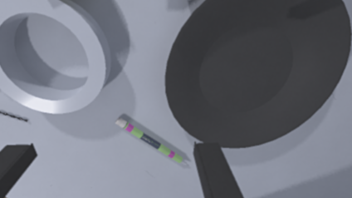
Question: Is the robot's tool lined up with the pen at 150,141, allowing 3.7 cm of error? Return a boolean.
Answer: False

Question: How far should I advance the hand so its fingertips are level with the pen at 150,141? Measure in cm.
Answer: About 9.5 cm.

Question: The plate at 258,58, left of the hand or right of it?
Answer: Right.

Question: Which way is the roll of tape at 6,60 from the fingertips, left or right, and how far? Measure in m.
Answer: Left by 0.112 m.

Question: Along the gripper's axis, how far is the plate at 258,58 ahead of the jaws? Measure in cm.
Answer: About 10.2 cm.

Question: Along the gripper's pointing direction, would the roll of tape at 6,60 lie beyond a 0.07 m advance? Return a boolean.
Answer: True

